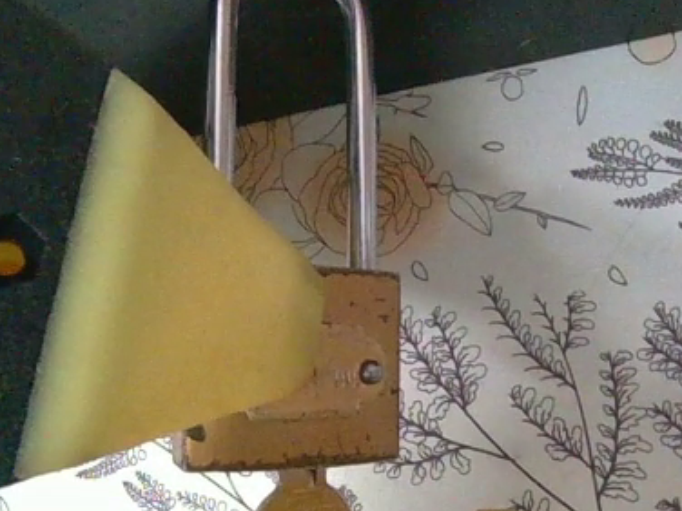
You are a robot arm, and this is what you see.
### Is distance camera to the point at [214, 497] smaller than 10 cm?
No.

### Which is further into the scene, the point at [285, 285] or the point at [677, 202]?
My answer is the point at [677, 202].

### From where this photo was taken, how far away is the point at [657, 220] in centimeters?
It's 13.3 cm away.

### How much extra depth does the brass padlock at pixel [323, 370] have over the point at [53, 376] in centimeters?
It's 3.3 cm deeper.

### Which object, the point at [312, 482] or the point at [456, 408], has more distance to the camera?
I'd go with the point at [456, 408].

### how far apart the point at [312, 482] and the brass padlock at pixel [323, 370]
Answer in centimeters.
Around 1.6 cm.

